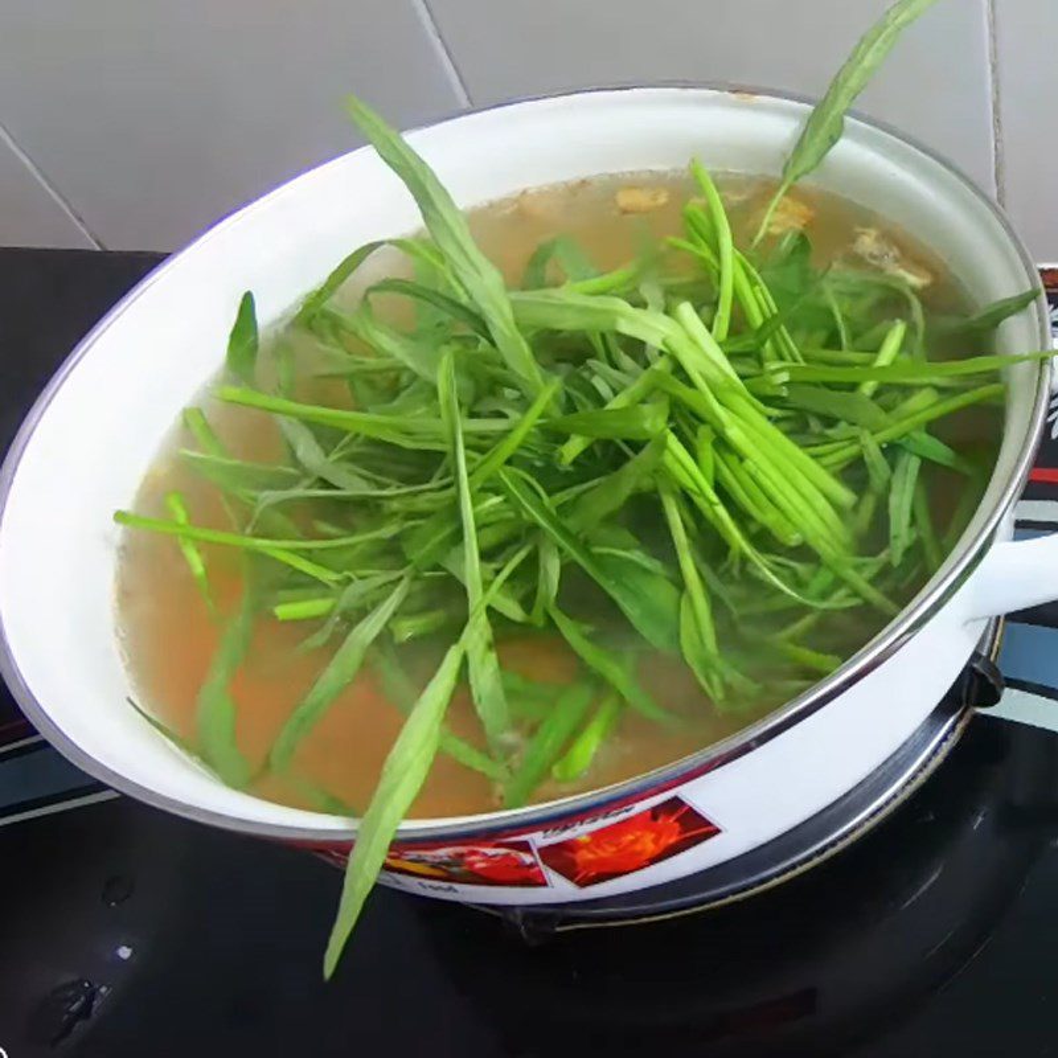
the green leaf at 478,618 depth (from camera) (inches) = 22.1
